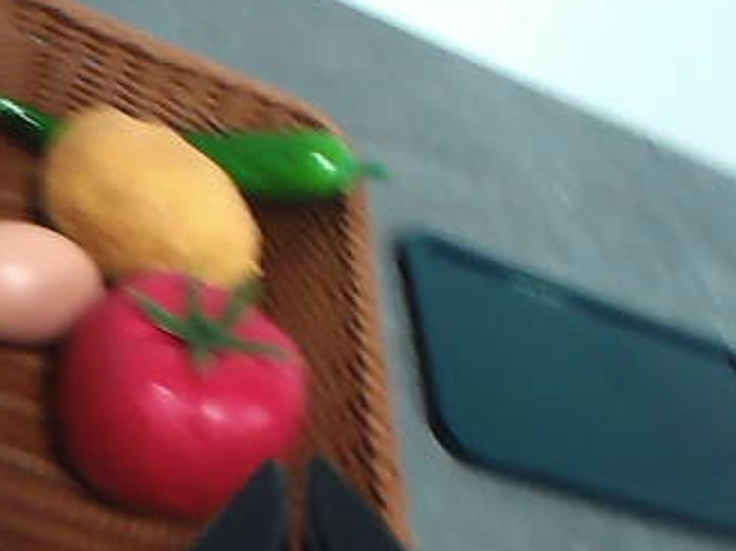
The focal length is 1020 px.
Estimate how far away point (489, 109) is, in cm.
77.8
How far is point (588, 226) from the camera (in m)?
0.716
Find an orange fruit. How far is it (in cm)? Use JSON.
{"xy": [151, 194], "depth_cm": 39.0}
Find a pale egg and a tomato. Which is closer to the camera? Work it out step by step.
Pale egg: pixel (12, 282), depth: about 35.2 cm
Tomato: pixel (181, 401), depth: about 30.9 cm
Depths: 30.9 < 35.2
Closer: tomato
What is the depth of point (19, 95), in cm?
46.5
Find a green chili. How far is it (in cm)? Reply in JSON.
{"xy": [275, 165], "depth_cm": 45.3}
